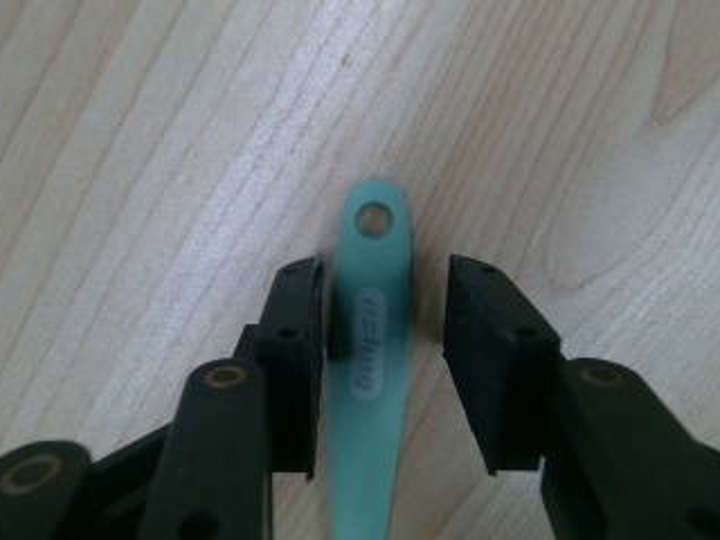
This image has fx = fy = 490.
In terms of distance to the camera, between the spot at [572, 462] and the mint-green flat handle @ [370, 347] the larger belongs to the mint-green flat handle @ [370, 347].
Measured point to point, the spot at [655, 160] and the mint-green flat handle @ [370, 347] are 8 centimeters apart.
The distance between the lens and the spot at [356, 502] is 11 centimeters.
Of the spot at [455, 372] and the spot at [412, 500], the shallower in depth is the spot at [455, 372].
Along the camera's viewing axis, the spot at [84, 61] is 10 centimeters out.
